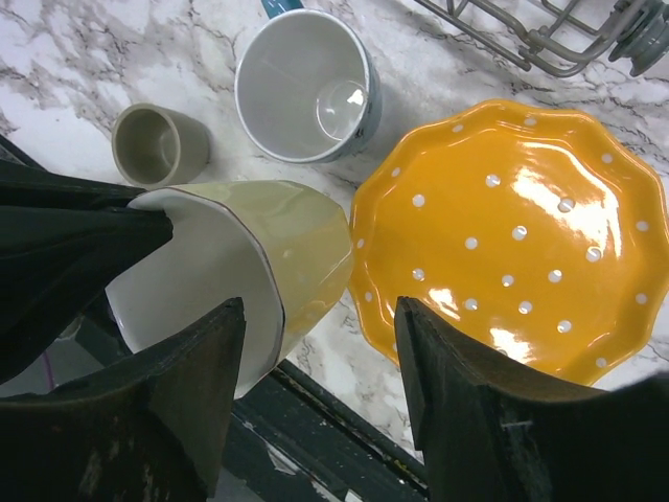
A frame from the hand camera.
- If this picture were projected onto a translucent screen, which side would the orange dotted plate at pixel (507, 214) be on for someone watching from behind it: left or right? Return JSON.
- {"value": "left"}
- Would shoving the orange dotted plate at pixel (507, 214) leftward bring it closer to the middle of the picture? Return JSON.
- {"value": "yes"}
